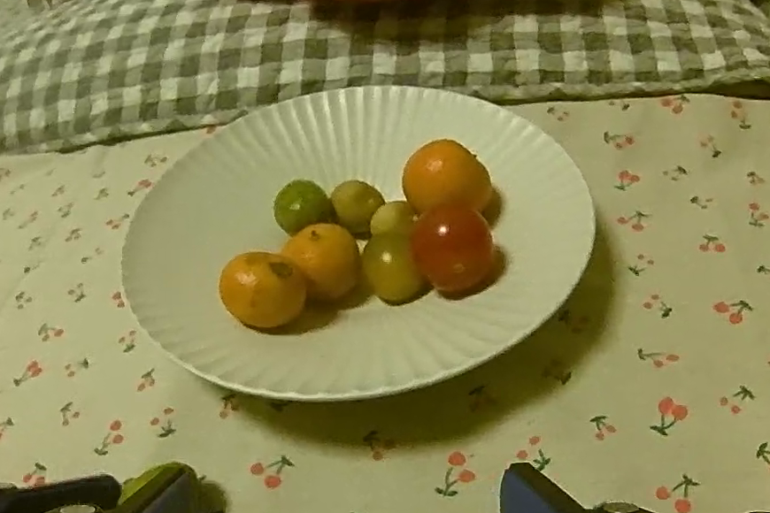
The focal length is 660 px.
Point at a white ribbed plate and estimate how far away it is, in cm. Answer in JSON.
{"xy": [208, 212], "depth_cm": 32.3}
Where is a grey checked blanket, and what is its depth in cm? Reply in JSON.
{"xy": [159, 44], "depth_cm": 44.4}
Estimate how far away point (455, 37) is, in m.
0.397
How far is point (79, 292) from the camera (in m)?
0.353
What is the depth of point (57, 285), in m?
0.359
